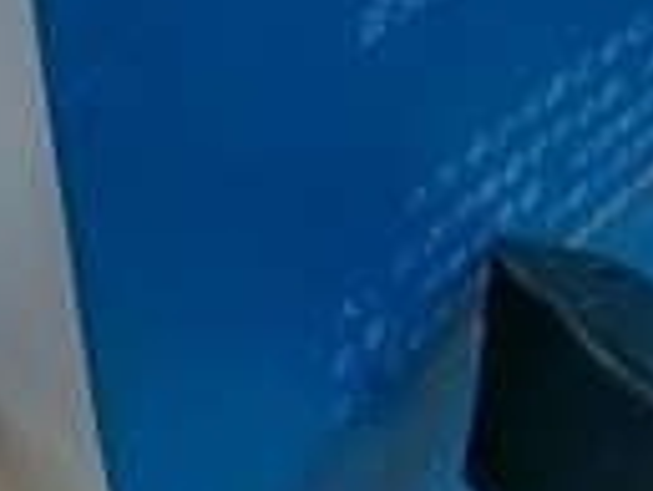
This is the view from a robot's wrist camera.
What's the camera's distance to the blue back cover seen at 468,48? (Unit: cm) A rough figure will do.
Depth: 9 centimetres.
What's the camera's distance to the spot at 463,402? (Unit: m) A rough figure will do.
Depth: 0.12 metres.
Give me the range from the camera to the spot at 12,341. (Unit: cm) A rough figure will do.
I'd say 7 centimetres.
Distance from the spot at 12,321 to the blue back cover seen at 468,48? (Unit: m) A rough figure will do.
Just about 0.04 metres.
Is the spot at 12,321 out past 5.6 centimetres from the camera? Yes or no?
Yes.
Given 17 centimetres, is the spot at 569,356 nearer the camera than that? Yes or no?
Yes.
